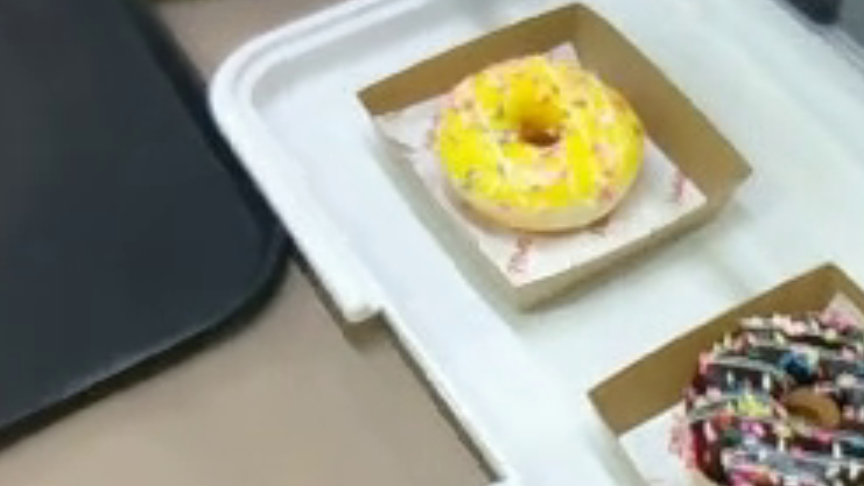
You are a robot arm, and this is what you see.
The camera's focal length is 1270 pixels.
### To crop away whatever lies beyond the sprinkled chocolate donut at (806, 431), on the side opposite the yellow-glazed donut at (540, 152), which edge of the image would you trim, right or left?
right

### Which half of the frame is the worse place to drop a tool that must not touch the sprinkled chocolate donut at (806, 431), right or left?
right

